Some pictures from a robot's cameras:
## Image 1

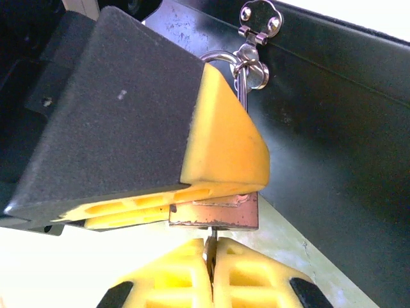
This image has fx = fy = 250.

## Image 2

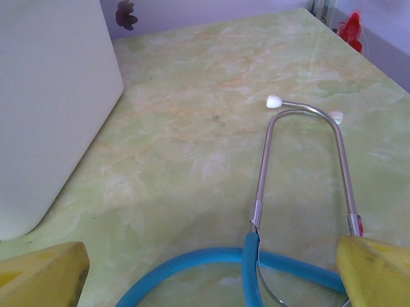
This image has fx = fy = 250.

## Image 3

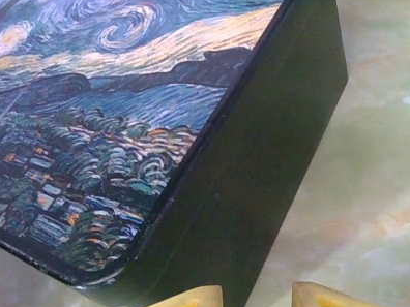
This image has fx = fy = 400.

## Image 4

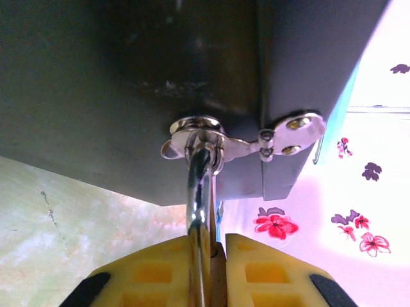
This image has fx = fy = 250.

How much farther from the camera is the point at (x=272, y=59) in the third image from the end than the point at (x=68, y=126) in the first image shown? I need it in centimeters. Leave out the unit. 24.7
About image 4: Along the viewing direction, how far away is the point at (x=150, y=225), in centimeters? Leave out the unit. 24.3
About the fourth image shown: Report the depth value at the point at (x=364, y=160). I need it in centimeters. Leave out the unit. 72.6
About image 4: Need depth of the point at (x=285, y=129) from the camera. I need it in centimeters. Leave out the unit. 6.9
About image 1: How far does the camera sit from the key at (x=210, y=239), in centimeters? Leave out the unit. 8.7
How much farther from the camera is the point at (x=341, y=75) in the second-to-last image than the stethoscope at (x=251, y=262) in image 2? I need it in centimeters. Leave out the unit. 8.6
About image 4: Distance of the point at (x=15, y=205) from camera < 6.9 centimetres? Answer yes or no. No
